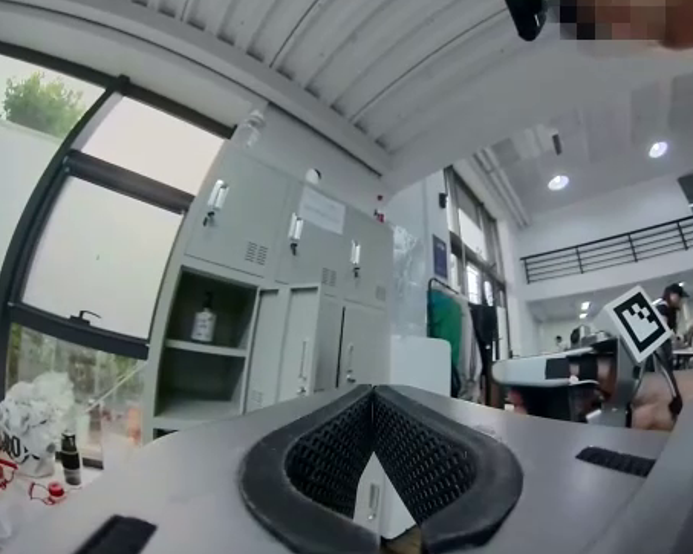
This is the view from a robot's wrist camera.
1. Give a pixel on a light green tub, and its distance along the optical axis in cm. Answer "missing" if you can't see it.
missing
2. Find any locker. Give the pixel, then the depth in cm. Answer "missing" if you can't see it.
[260, 340], 69cm
